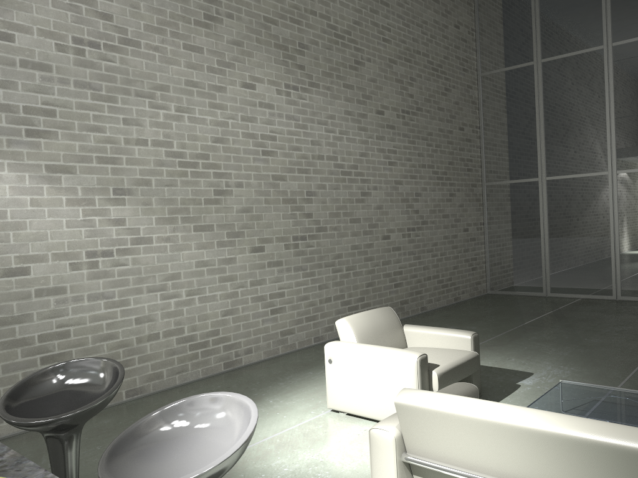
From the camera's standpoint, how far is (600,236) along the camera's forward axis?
883cm

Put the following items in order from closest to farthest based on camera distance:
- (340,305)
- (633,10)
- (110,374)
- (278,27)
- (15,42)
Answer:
(110,374), (15,42), (278,27), (340,305), (633,10)

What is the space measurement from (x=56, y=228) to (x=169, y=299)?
121 centimetres

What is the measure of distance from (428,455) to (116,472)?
1.38m

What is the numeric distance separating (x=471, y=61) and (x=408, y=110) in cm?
247

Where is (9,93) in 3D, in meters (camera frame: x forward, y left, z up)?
(4.11, 2.31, 1.09)

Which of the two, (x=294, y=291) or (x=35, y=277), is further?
(x=294, y=291)

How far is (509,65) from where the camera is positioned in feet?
31.6

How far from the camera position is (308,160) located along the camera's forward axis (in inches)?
259

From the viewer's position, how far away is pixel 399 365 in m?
3.76

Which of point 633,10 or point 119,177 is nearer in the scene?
point 119,177

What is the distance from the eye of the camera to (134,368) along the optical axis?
15.8ft

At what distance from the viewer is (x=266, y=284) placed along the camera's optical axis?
19.8 ft

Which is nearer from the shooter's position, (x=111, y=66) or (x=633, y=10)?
(x=111, y=66)

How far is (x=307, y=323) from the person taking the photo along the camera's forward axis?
6508 millimetres

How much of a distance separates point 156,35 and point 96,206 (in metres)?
1.70

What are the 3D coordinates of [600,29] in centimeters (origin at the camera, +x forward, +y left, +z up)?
(867, -442, 329)

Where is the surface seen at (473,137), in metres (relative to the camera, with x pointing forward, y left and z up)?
(9.88, -2.77, 1.81)

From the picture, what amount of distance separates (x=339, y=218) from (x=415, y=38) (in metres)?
3.40

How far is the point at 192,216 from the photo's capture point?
17.5 feet

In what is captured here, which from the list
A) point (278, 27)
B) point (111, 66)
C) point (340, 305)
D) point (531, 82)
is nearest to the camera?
point (111, 66)

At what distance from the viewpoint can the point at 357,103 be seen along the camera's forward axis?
733 cm

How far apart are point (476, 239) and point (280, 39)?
5.39 metres
